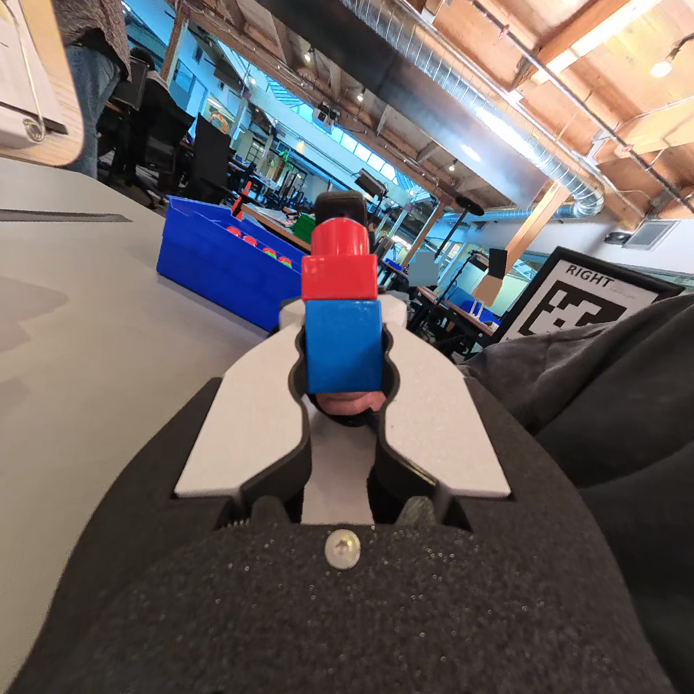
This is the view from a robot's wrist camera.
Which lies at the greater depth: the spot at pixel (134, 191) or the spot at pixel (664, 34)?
the spot at pixel (134, 191)
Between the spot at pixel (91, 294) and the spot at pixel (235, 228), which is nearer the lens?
the spot at pixel (91, 294)
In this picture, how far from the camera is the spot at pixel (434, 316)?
3772 mm
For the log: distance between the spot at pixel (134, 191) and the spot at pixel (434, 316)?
3773 mm
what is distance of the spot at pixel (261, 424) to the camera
77 mm
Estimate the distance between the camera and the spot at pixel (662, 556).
214 mm
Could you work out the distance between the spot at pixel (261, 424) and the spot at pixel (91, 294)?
331 mm
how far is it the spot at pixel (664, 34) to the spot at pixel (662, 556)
3856 mm
